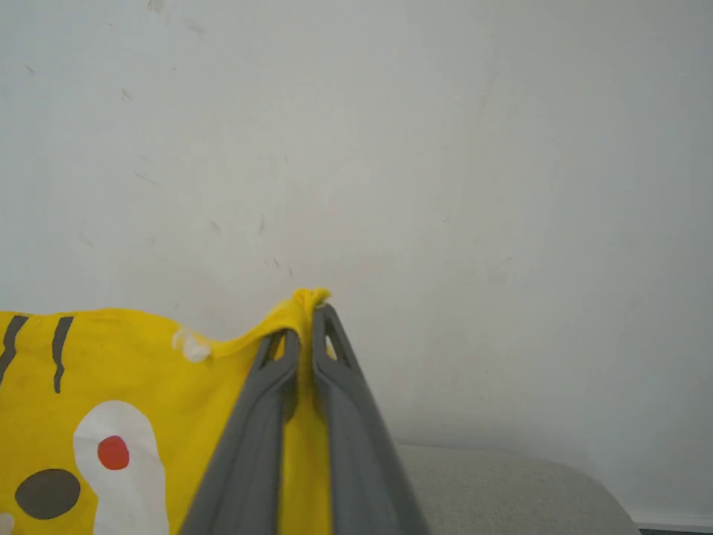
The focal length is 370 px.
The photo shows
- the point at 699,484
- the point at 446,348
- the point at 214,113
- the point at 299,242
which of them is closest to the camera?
the point at 214,113

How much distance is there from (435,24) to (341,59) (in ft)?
0.307

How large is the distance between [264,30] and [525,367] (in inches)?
21.16

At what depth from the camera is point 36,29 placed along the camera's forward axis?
0.357m

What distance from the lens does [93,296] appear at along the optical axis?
20.96 inches

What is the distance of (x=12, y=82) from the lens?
15.05 inches

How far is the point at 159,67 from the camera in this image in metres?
0.375

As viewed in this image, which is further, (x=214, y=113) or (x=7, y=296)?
(x=7, y=296)

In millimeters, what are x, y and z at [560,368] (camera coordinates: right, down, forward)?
(281, 141, 544)

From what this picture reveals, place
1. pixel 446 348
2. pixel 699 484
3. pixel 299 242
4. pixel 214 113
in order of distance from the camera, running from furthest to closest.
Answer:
pixel 699 484 → pixel 446 348 → pixel 299 242 → pixel 214 113

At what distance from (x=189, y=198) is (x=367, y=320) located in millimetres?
291

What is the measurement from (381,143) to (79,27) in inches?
14.20

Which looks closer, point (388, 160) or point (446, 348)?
point (388, 160)

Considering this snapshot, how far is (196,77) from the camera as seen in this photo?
0.379m

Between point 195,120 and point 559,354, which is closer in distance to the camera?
point 195,120

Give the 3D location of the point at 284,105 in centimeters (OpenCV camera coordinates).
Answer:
(-7.9, -17.6, 39.0)

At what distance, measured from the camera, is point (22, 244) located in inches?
19.36

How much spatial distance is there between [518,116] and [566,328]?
28.2 cm

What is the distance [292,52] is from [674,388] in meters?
0.663

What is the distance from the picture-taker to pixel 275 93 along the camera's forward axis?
38.5 cm

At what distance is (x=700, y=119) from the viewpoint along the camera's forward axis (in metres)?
0.381

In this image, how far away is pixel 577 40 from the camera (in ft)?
1.168

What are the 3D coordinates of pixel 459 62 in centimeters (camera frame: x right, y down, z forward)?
(9.9, -20.0, 36.7)
